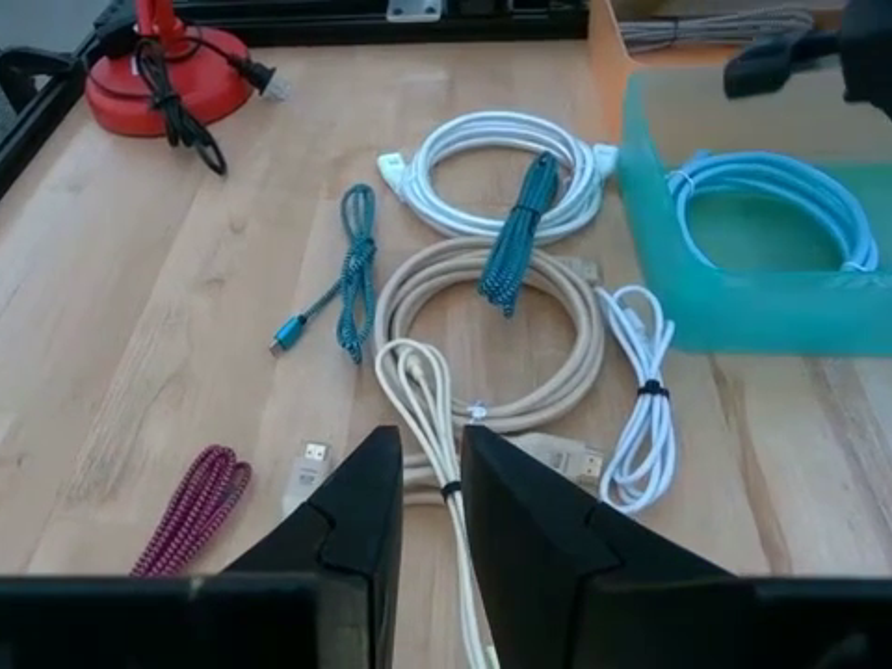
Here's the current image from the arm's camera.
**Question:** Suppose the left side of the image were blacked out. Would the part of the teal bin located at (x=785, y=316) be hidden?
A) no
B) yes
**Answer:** A

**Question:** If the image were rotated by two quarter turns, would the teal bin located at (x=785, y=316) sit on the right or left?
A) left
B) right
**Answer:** A

